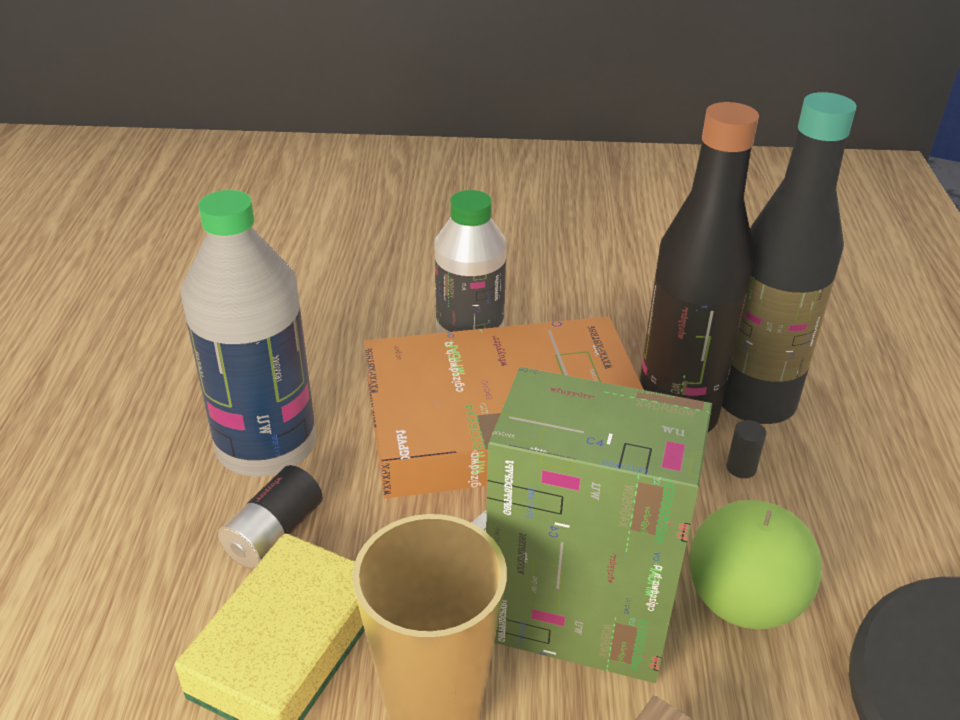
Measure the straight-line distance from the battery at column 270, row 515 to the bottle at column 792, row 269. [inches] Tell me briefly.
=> ~14.1 inches
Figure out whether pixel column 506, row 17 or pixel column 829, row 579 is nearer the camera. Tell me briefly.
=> Pixel column 829, row 579 is closest.
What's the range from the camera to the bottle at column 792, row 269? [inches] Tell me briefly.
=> Roughly 24.7 inches.
